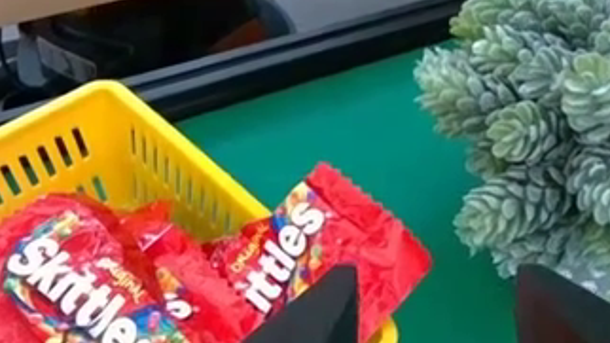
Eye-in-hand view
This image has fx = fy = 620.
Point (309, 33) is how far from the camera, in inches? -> 13.6 inches.
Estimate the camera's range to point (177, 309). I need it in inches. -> 7.4 inches.
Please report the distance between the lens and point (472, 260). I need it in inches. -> 10.6 inches.
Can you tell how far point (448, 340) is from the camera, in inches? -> 9.6 inches.
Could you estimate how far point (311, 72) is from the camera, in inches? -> 13.4 inches.
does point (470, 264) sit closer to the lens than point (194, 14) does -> Yep.
